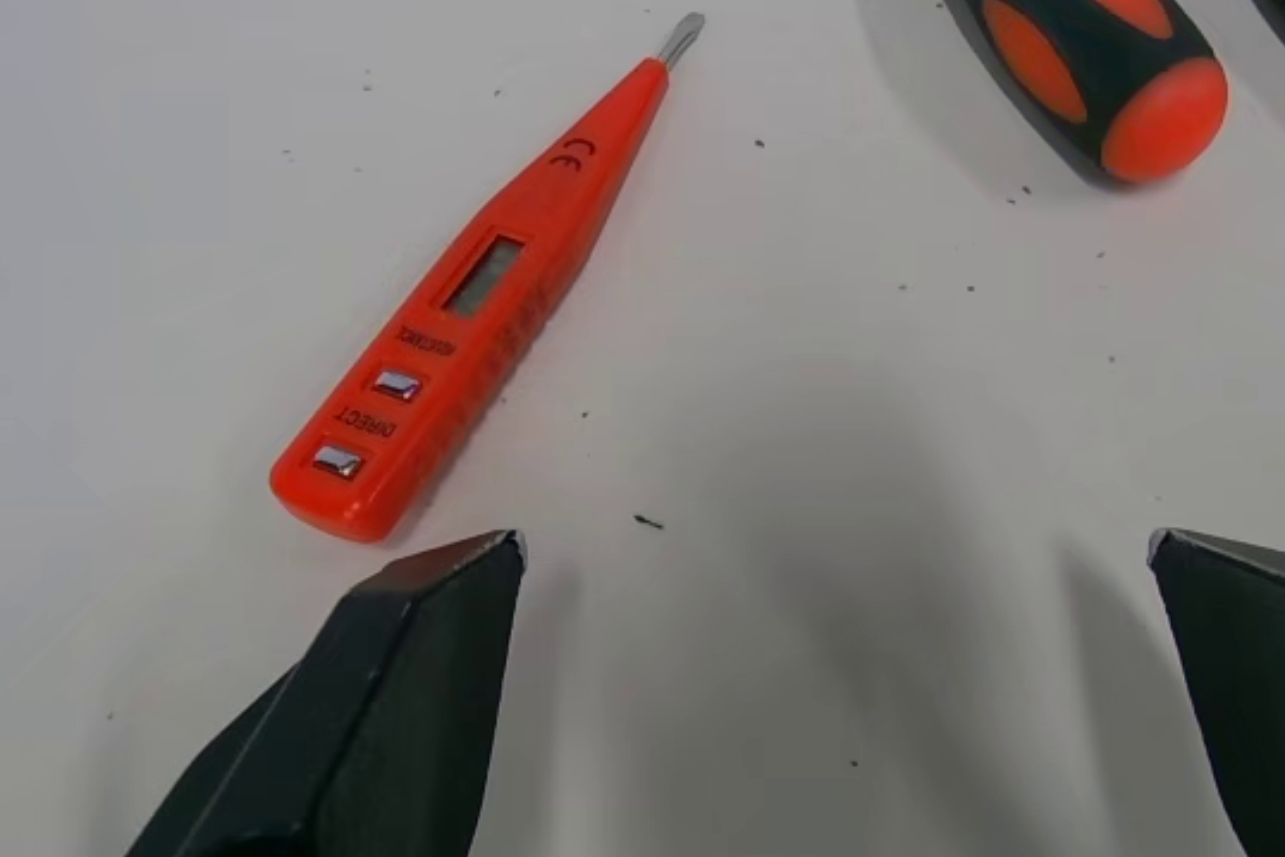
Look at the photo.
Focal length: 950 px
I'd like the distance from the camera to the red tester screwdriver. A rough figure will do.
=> 0.14 meters
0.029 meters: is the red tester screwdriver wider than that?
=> no
